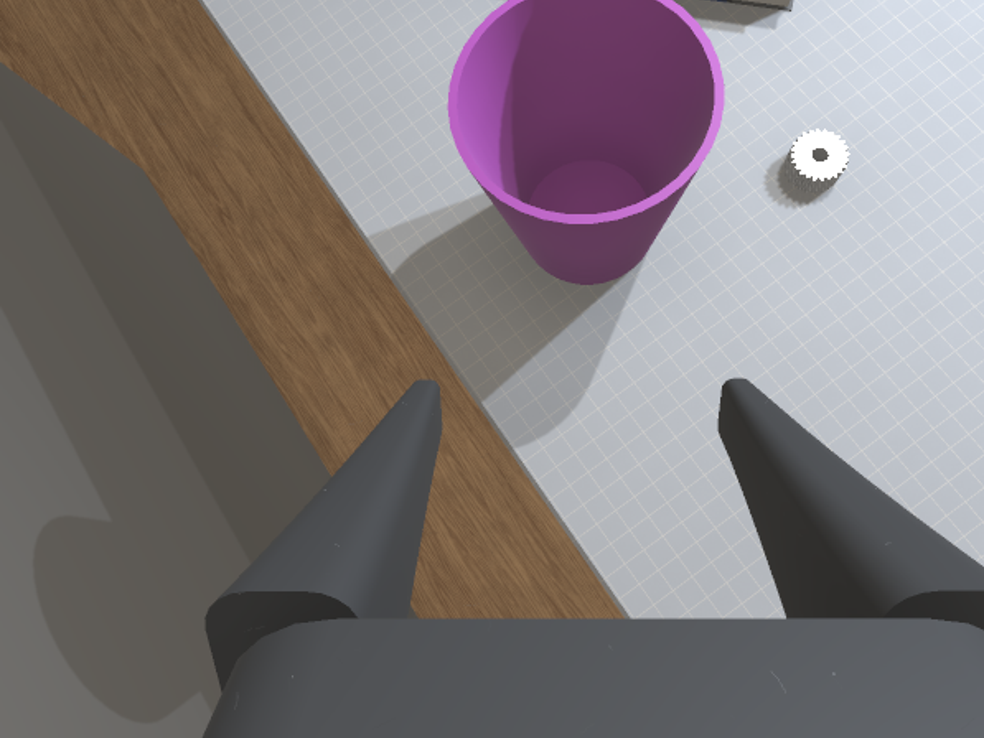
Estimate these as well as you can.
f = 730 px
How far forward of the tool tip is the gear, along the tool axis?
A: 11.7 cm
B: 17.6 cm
B
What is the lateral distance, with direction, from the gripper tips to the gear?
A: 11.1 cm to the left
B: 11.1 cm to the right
B
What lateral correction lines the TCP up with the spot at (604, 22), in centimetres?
1.4 cm to the right
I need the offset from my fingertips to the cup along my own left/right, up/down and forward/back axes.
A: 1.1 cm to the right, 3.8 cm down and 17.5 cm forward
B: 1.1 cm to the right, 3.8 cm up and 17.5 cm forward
B
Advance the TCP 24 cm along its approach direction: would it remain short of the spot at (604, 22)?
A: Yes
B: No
B
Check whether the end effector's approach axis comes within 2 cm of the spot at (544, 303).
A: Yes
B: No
B
